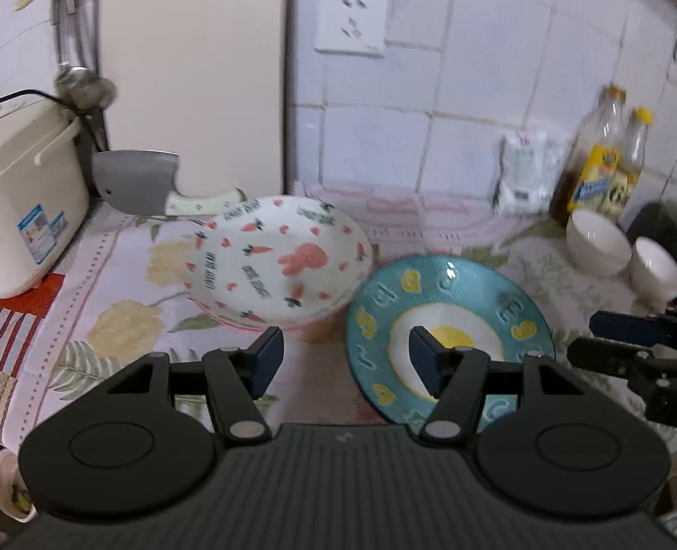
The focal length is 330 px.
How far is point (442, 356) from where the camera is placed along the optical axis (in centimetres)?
10.6

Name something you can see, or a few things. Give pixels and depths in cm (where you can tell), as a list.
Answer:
- white bag [526, 176]: 42.6 cm
- cream rice cooker [22, 212]
- cleaver [133, 185]: 40.3 cm
- cutting board [191, 83]: 33.6 cm

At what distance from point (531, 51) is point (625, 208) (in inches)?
17.04

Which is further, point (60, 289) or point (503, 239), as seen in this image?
point (503, 239)

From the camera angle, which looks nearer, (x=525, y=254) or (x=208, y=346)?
(x=208, y=346)

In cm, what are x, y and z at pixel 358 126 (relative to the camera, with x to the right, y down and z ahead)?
(2.7, -20.4, 43.0)

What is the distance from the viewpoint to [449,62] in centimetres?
35.6

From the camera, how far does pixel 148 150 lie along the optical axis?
38.6cm

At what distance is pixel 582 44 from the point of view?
0.30m

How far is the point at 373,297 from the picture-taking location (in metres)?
0.31

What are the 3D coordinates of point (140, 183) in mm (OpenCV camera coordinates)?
(-281, -125, 402)

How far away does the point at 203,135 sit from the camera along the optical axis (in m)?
0.38

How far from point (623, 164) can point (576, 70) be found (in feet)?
0.61

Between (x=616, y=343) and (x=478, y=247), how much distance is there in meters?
0.30

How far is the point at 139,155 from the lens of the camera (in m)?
0.39

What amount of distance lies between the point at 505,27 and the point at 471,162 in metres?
0.22

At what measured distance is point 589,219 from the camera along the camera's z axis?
410 mm

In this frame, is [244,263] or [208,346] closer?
[208,346]
